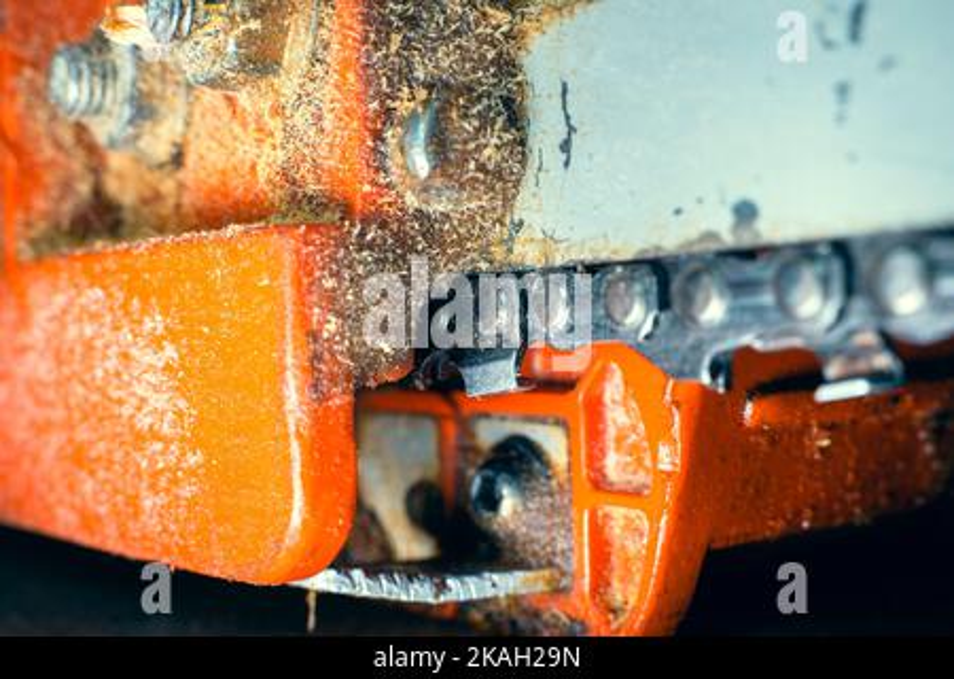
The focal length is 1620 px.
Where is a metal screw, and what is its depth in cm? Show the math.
Location: (507, 482)
Edges: (480, 523), (533, 444)
Apparent size = sqrt((533 - 480)^2 + (523 - 444)^2) = 95 px
Real size ≈ 1.1 cm
Distance from the camera = focal length * real size / apparent size = 1620 * 1.1 / 95 = 18.8 cm
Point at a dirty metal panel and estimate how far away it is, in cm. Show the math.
Location: (433, 584)
Edges: (299, 584), (562, 584)
Apparent size = 562 - 299 = 263 px
Real size ≈ 2.7 cm
Distance from the camera = focal length * real size / apparent size = 1620 * 2.7 / 263 = 16.6 cm
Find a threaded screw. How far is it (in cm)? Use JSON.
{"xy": [81, 81], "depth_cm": 18.7}
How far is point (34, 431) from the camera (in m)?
0.201
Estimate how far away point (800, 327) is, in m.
0.134
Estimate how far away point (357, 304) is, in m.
0.156
